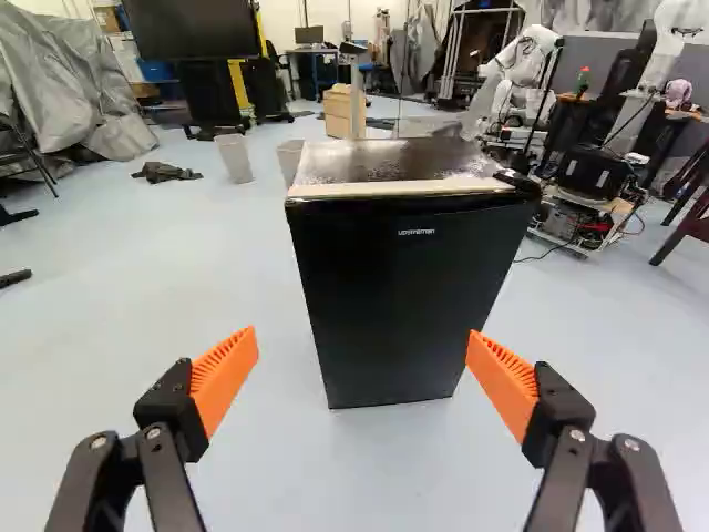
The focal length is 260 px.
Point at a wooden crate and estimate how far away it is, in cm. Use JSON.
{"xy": [341, 114], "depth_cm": 351.4}
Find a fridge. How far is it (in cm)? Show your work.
Pixel: (399, 266)
Endpoints: (301, 277), (511, 263)
Apparent span = √((511 − 301)² + (277 − 263)²) = 210 px
Actual span ≈ 45.3 cm
Distance from the camera = focal length × actual span / apparent span = 260 × 45.3 / 210 = 56.1 cm
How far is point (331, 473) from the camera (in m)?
0.810
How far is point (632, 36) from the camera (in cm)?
222.3
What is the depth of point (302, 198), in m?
0.471
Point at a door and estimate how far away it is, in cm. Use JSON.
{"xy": [382, 333], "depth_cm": 69.3}
